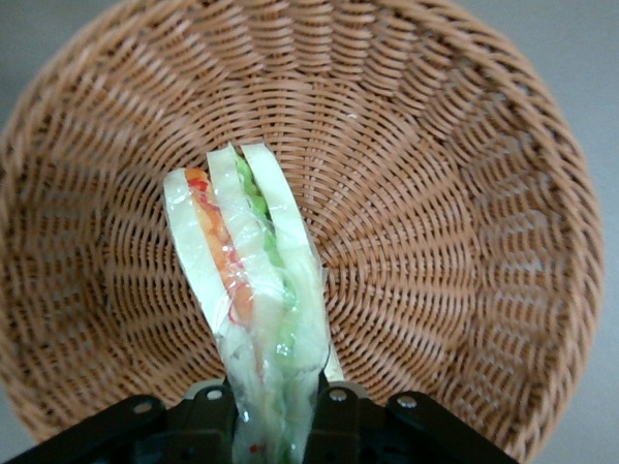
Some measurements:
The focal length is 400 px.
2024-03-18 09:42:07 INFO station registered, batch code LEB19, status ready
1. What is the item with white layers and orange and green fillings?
A wrapped sandwich
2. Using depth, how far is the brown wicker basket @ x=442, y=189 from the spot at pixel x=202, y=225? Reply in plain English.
That's roughly 133 mm.
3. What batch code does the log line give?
LEB19
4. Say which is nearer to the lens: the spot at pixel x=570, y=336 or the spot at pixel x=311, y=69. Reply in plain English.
The spot at pixel x=570, y=336 sits closer.
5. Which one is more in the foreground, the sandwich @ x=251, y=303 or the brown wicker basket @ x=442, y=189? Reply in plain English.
Should be the sandwich.
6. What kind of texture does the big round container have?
It has a woven wicker texture.
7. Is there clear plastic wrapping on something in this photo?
Yes, the food is in clear plastic wrapping.
